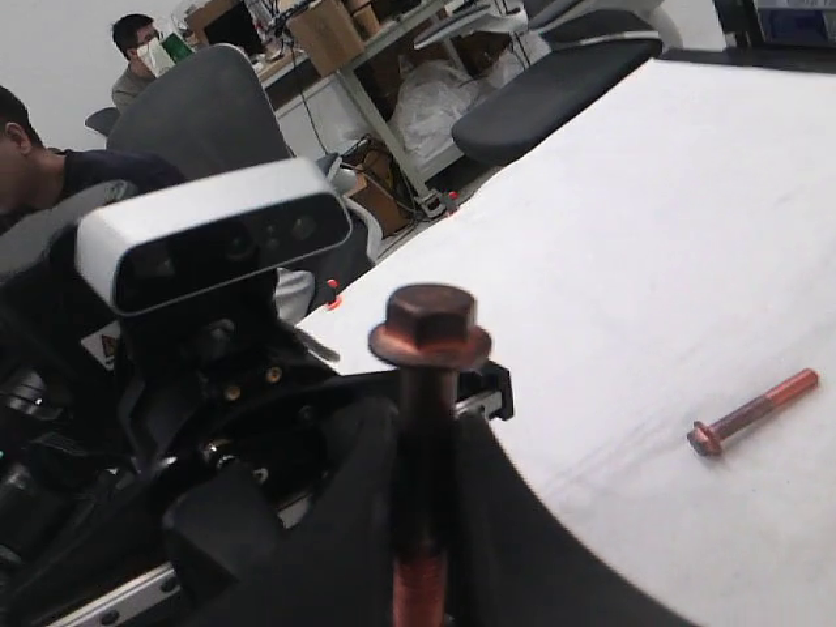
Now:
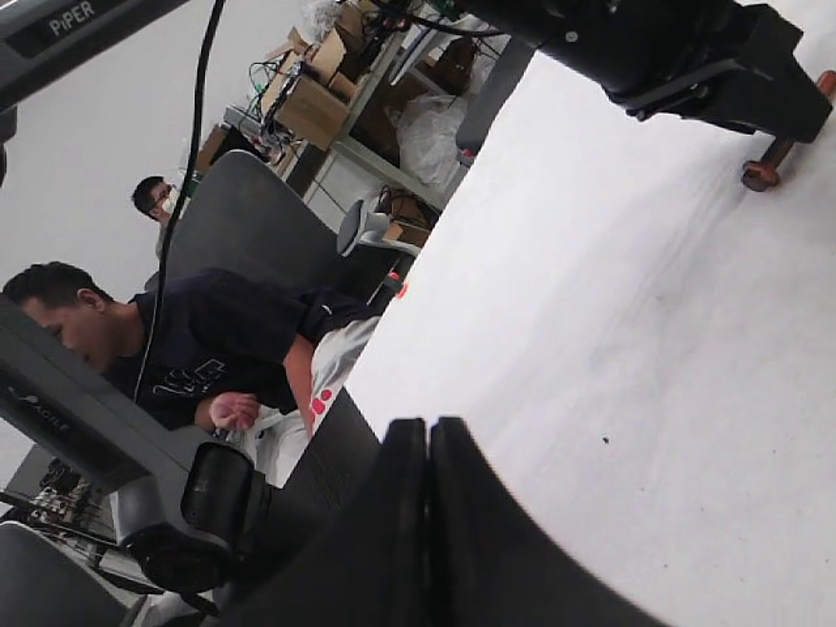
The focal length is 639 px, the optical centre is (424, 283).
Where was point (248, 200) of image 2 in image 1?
[224, 101]
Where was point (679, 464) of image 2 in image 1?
out of view
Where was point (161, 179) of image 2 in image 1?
[150, 22]
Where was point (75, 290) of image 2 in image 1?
[5, 122]
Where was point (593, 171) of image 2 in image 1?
[557, 308]
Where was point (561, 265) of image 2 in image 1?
hidden
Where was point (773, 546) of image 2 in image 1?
out of view
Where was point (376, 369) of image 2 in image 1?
hidden
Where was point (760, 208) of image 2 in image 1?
[689, 469]
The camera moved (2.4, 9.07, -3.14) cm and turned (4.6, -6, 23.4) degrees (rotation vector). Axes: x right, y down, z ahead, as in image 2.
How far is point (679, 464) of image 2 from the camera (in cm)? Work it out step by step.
Same point in image 1: out of view, so can't triangulate
Depth by eye ≈ 29.8 cm
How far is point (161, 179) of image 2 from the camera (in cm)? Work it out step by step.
Same point in image 1: (150, 22)
Lens distortion: small
Without the rotation = (150, 22) rotated by (-4.6, 6, -23.4) degrees = (165, 196)
Parallax in y = 196 - 179 = 17 px
Pixels from centre = 196 - 283 = -87 px
Depth = (focal length · move down - pixels from centre · move ahead) / parallax = (639 · 9.07 - (-87) · (-3.14)) / 17 = (5795.73 - 273.18) / 17 = 5522.55 / 17 = 324.9 cm
